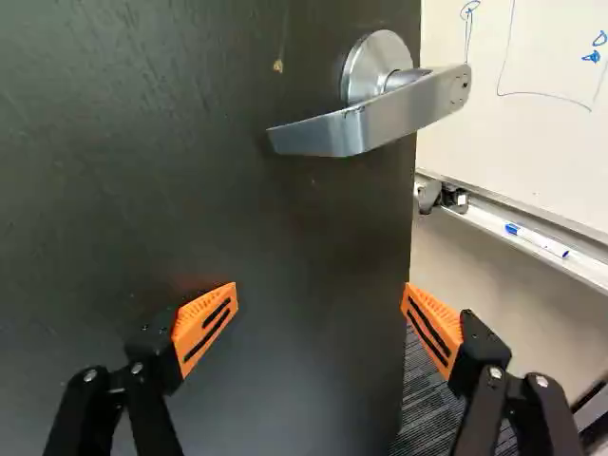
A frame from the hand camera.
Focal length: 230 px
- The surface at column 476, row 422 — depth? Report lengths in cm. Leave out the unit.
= 8.4
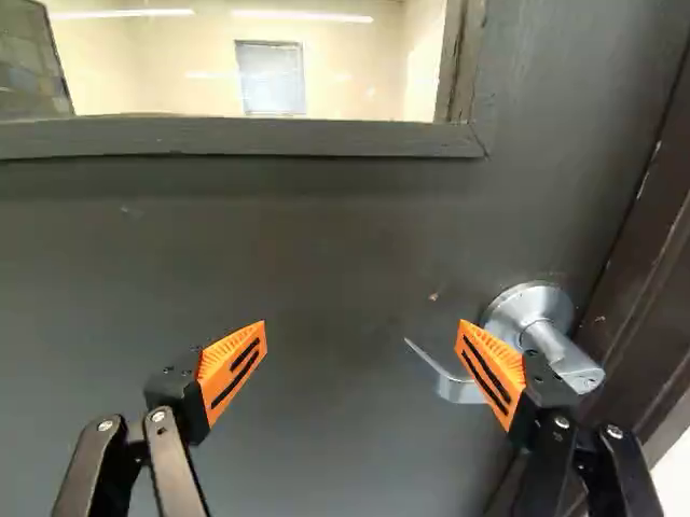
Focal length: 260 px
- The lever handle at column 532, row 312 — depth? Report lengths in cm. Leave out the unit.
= 23.4
